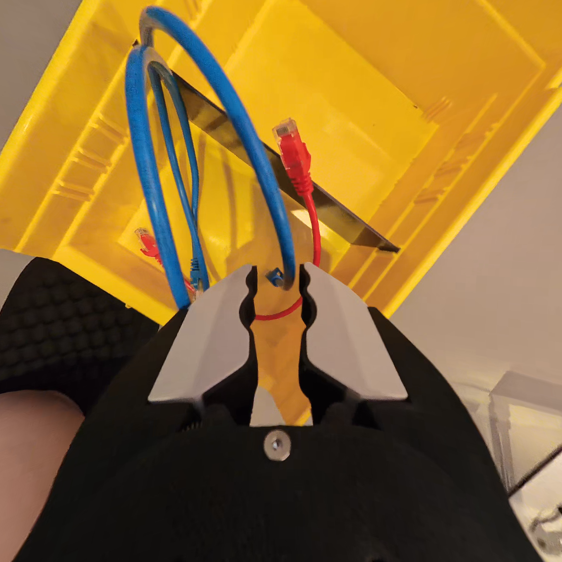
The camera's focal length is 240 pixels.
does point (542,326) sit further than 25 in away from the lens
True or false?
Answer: False.
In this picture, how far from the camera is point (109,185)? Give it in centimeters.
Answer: I'd say 17.5 cm.
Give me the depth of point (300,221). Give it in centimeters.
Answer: 22.5 cm or so.
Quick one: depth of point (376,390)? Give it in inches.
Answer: I'd estimate 2.6 in.
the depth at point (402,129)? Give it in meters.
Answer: The depth is 0.216 m.
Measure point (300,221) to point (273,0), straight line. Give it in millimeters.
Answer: approx 179 mm
